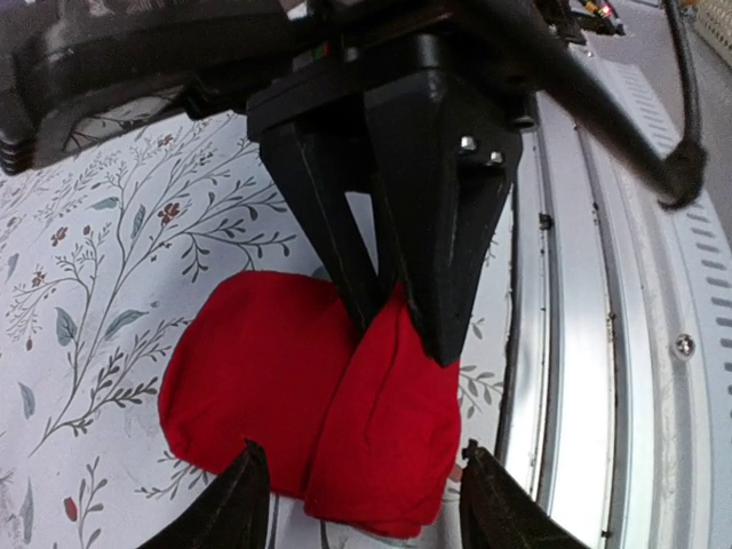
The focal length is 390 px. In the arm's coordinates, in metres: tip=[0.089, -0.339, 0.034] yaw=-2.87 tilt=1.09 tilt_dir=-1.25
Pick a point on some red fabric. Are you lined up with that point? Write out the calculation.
Red fabric: pixel (355, 420)
Spot straight below the gripper: (363, 466)
Gap right in the picture ≈ -0.001 m
Gap up in the picture ≈ 0.011 m
Picture right, in the arm's axes = (cos(yaw), sin(yaw)) = (cos(-2.87), sin(-2.87)) = (-0.963, -0.268)
Picture up, in the arm's axes = (-sin(yaw), cos(yaw)) = (0.268, -0.963)
Move = gap right * picture right + gap up * picture up = -0.001 * (-0.963, -0.268) + 0.011 * (0.268, -0.963) = (0.004, -0.010) m
New position = tip + move = (0.089, -0.339) + (0.004, -0.010) = (0.093, -0.349) m
Distance to move = sqrt(0.004^2 + (-0.010)^2) = 0.011 m
Lined up (within 0.02 m)? 0.011 < 0.02, so yes
